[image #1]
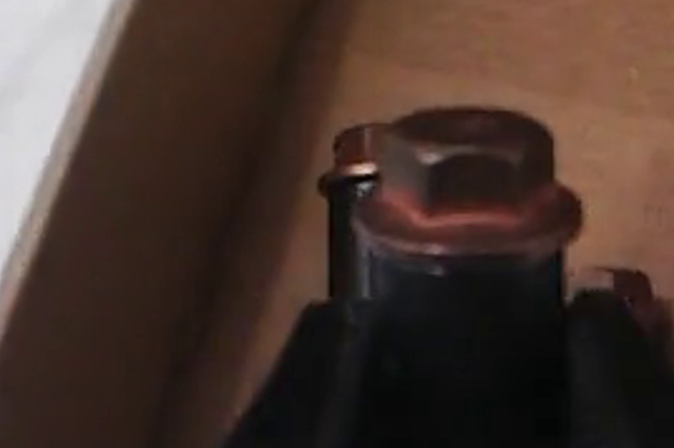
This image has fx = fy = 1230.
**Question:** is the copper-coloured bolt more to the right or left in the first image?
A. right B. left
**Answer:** A

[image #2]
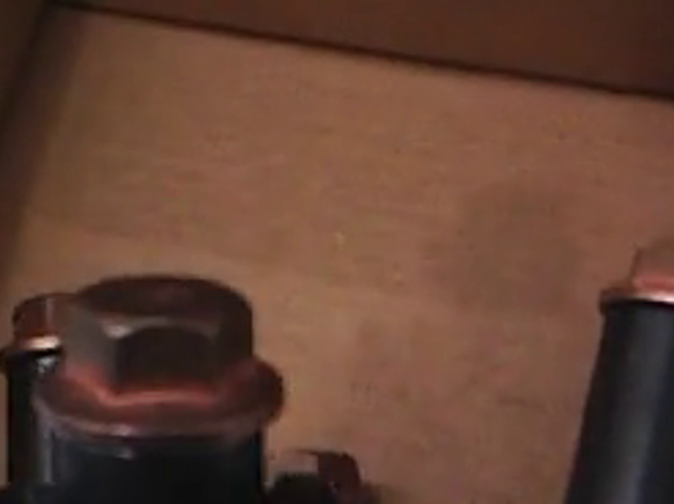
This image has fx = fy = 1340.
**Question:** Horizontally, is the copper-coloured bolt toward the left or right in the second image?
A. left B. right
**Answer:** A

